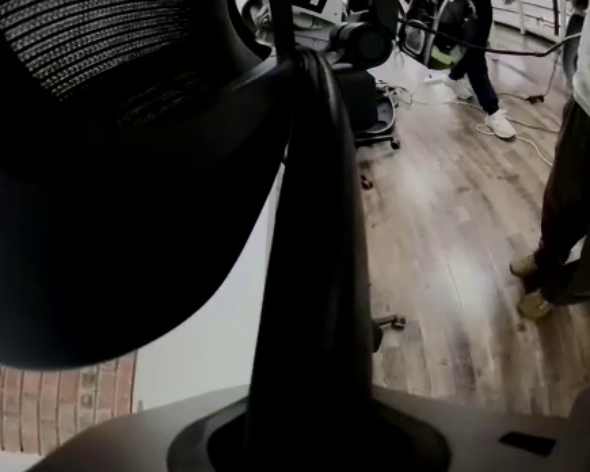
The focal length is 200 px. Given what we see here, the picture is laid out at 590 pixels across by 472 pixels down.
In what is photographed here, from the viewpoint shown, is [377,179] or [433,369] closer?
[433,369]

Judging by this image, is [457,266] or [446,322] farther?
[457,266]

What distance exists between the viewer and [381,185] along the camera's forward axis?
1.358m

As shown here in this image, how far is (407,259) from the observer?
0.997m

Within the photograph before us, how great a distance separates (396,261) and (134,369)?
4.214ft

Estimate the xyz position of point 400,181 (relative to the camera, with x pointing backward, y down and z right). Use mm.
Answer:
(-1284, -388, 698)

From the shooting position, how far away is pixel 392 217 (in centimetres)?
117.9

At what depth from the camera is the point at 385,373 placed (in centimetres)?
75.8

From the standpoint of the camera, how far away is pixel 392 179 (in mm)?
1327

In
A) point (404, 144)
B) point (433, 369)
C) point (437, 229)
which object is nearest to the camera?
point (433, 369)

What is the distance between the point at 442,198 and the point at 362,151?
2.695ft

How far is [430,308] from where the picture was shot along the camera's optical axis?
31.73 inches

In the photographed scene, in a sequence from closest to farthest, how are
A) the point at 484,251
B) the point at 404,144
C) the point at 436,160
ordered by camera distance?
the point at 484,251 < the point at 436,160 < the point at 404,144

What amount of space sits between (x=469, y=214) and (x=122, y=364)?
170.2cm

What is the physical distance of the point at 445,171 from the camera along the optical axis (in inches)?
44.16

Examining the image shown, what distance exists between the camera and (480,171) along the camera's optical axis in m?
0.982

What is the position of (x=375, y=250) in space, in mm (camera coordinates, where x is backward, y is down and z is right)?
(-1137, 73, 464)

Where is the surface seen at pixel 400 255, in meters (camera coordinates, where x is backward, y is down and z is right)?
(-1.030, 0.093, 0.574)

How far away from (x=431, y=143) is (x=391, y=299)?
3.882 ft

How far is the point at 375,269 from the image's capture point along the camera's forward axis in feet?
3.535

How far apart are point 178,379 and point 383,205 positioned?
135.3cm

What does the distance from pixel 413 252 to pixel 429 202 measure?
344 millimetres

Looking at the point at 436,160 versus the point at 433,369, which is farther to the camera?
the point at 436,160
